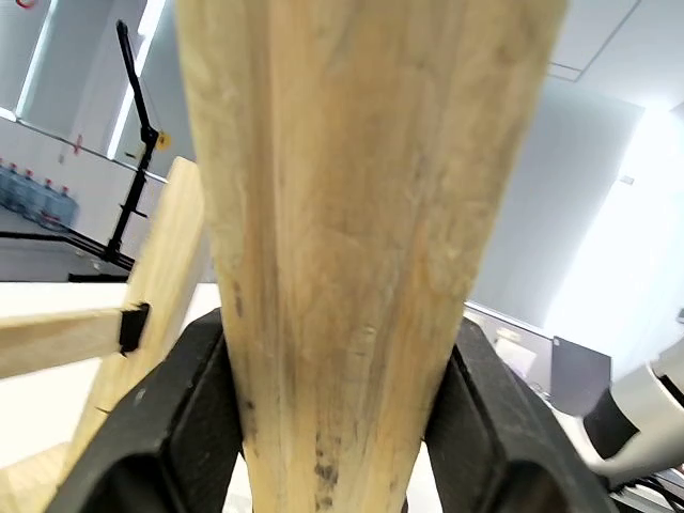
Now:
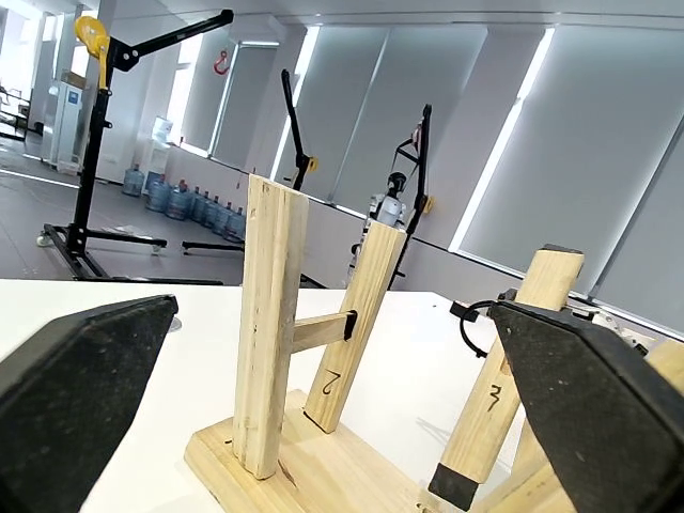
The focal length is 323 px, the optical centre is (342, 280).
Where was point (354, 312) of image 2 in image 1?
[144, 306]
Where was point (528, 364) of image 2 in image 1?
on the gripper
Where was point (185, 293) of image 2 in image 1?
out of view
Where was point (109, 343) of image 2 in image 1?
on the gripper
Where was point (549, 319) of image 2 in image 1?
on the gripper
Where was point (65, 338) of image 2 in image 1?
on the gripper
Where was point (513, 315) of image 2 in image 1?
on the gripper
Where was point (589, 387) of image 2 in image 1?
on the gripper
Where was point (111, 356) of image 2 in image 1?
on the gripper
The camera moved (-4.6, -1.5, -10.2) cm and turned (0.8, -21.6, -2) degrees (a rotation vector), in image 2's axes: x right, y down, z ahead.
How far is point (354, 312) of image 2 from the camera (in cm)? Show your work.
In image 1: (144, 306)
Lens distortion: small
With the camera's turn undone = (144, 306) rotated by (-0.8, 21.6, 2) degrees = (285, 303)
Disparity in x = 285 - 354 = -69 px
Pixels from centre = 285 - 342 = -57 px
Depth = (focal length * move right - pixels from centre * move ahead) / disparity = (323 * (-4.6) - (-57) * (-10.2)) / (-69) = (-1485.8 - 581.4) / (-69) = -2067.2 / (-69) = 30.0 cm
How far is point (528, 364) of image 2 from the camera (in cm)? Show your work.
In image 1: it moves with the camera, so can't triangulate
Depth by eye ~ 8.0 cm
